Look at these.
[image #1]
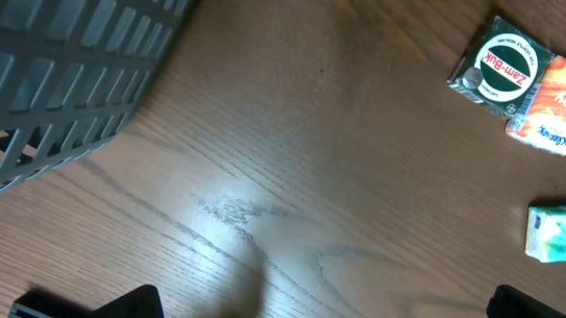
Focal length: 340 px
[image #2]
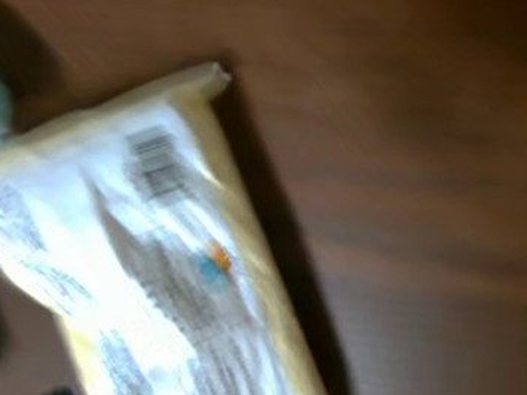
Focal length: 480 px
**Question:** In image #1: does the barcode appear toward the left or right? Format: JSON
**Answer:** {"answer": "right"}

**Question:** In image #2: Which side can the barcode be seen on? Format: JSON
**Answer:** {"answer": "left"}

